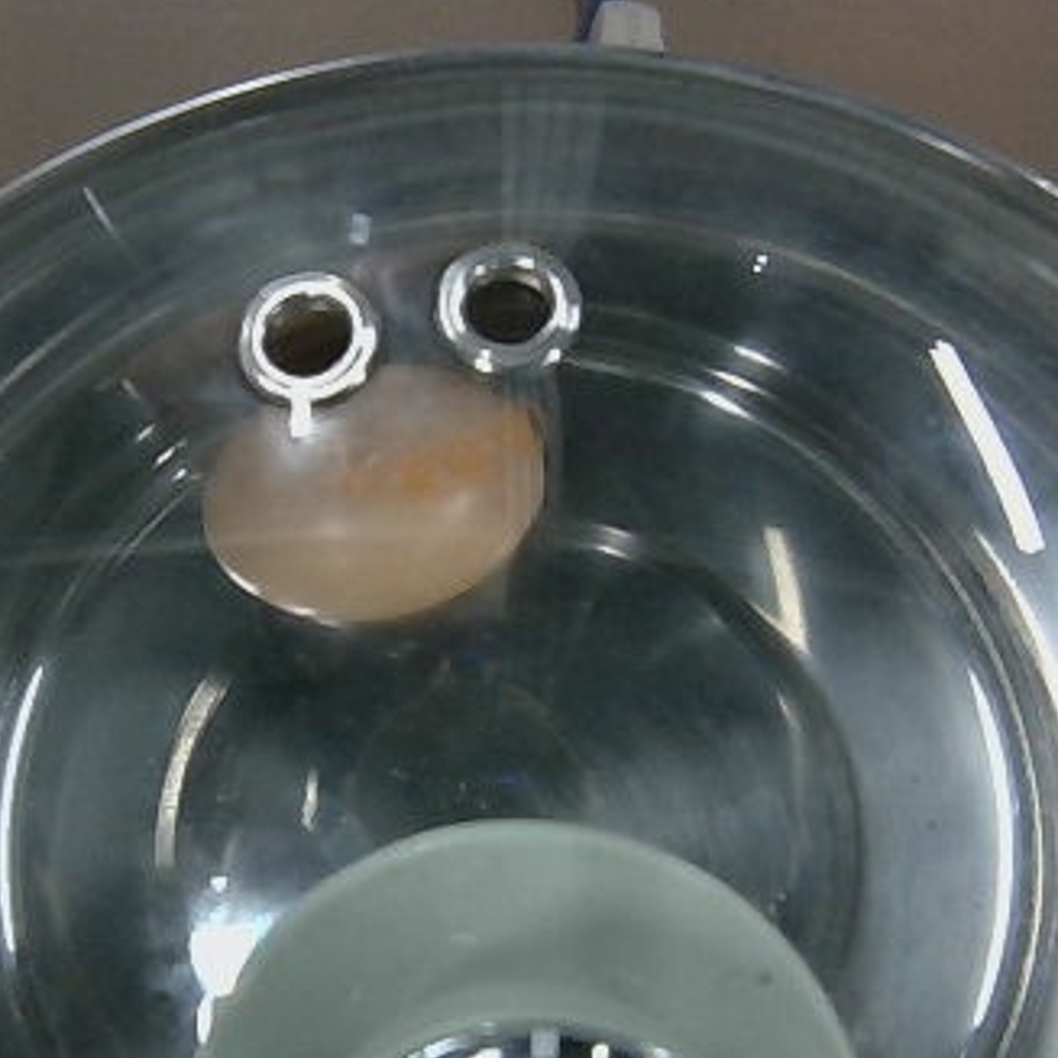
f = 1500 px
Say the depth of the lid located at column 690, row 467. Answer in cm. Close to 24.3 cm.
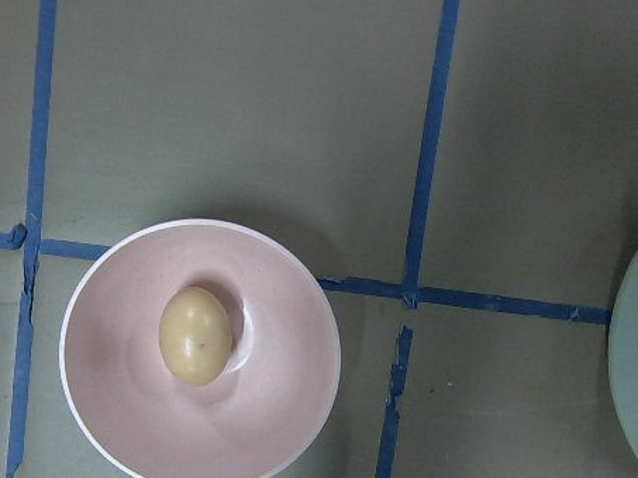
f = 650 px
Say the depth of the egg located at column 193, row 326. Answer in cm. Close to 36.1 cm.
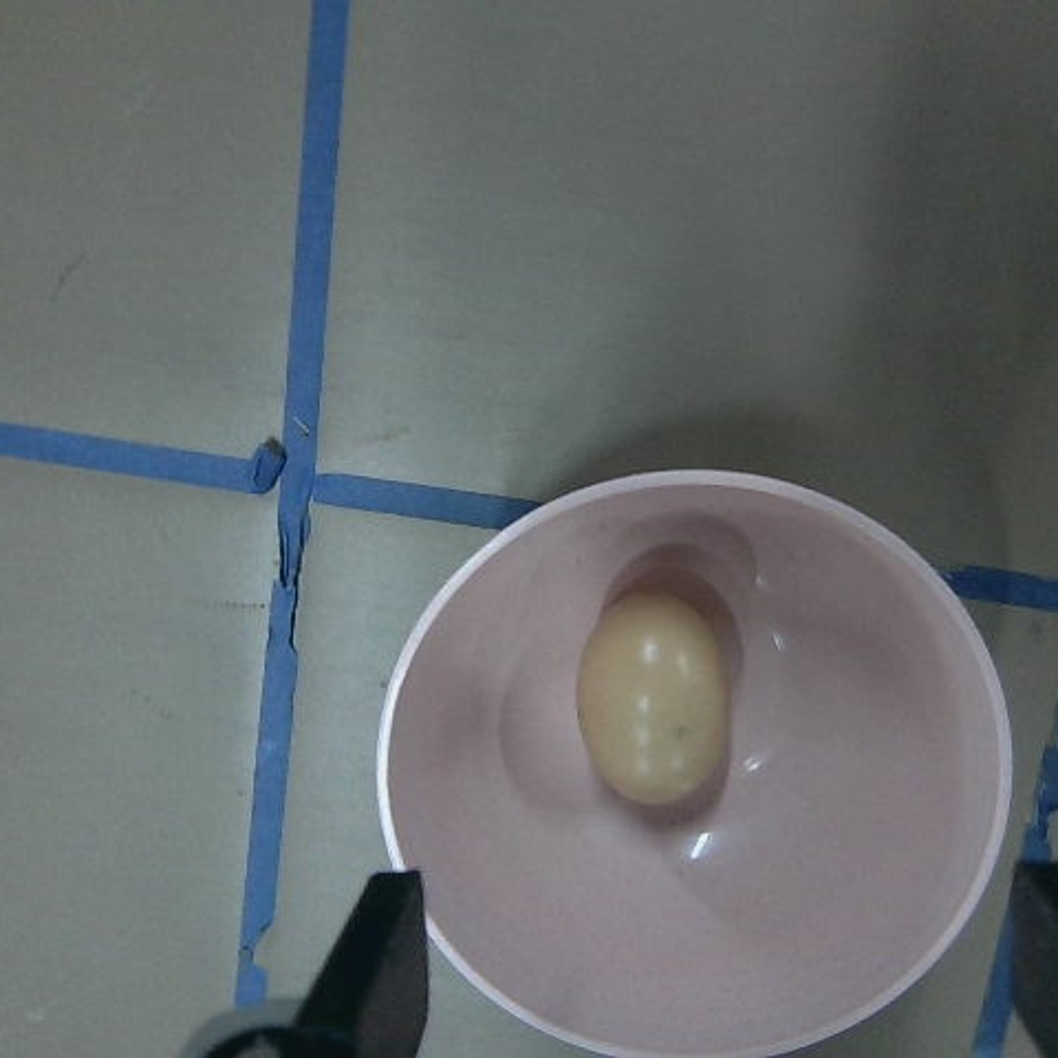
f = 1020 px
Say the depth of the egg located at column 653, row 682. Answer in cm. Close to 26.9 cm.
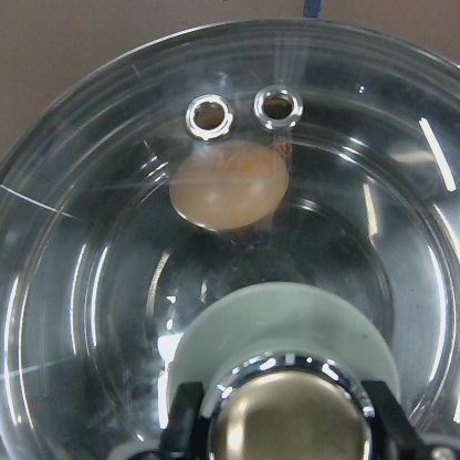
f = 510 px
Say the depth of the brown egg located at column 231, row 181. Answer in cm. Close to 25.8 cm.
